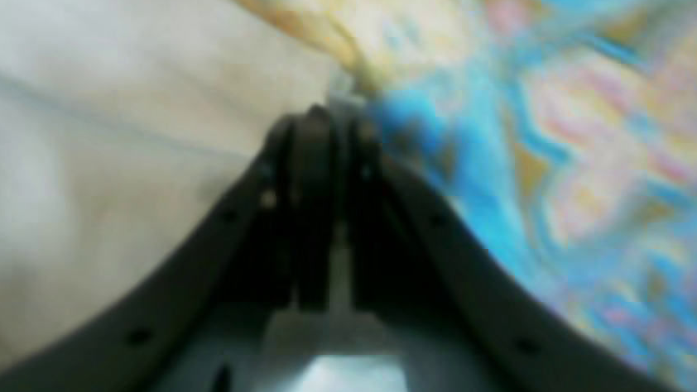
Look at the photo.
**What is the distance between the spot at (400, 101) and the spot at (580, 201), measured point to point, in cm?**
7.3 centimetres

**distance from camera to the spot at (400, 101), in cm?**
13.4 centimetres

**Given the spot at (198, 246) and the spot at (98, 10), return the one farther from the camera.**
the spot at (98, 10)

